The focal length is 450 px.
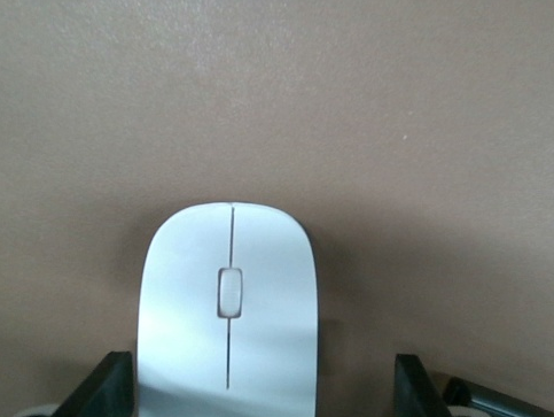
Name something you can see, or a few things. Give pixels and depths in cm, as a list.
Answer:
- mouse [228,334]: 14.5 cm

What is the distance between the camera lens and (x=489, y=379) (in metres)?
0.174

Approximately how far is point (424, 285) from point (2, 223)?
0.502ft

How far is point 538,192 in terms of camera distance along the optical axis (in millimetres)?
163

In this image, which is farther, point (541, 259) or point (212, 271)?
point (541, 259)

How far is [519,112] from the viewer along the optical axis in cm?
15.8

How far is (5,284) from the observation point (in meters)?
0.160

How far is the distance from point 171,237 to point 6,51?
8.3cm

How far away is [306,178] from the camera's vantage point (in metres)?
0.159

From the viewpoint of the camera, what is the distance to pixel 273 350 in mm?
146

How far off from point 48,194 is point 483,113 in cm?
15.7

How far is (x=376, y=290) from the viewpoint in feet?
0.545

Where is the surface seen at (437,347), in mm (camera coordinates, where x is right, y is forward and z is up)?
(62, 171, -54)

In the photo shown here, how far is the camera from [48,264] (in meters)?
0.159

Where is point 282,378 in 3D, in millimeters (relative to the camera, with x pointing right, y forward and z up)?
(2, 148, -56)

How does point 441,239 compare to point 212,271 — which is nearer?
point 212,271

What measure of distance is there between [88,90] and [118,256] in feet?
0.191
